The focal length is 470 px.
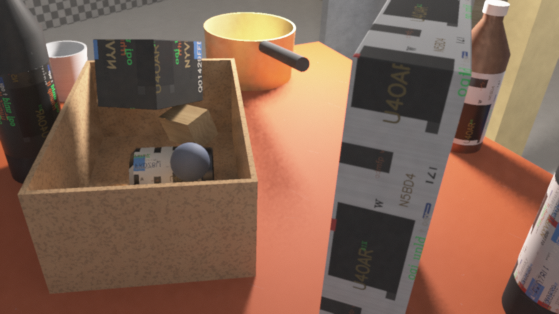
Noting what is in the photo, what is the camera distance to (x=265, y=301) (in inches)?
18.04

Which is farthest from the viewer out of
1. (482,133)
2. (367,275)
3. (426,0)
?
(482,133)

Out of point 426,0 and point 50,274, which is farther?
point 50,274

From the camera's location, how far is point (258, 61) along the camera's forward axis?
2.728ft

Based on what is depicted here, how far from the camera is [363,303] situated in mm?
335

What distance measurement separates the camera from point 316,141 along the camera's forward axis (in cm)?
72.0

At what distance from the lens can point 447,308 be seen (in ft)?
1.510

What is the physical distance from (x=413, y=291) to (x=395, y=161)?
0.257 m

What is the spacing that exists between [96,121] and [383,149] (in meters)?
0.504

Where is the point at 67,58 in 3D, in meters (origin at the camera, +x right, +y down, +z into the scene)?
(-0.337, -0.156, 0.749)

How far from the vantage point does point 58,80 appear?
2.519ft

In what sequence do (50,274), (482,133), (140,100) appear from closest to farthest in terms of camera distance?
1. (50,274)
2. (140,100)
3. (482,133)

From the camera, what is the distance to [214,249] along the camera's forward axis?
457 millimetres

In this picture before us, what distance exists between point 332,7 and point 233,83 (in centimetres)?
165.4

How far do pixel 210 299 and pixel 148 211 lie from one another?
4.31 inches

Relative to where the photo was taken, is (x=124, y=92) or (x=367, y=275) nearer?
(x=367, y=275)

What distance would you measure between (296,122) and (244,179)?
1.178ft

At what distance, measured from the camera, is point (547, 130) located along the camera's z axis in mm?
2274

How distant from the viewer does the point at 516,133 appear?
5.409 feet

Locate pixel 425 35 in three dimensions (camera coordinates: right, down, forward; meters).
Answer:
(0.087, -0.072, 0.280)

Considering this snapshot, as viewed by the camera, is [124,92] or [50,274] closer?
[50,274]

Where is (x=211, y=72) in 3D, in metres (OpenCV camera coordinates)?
(-0.097, -0.120, 0.670)

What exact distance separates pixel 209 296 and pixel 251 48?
481mm
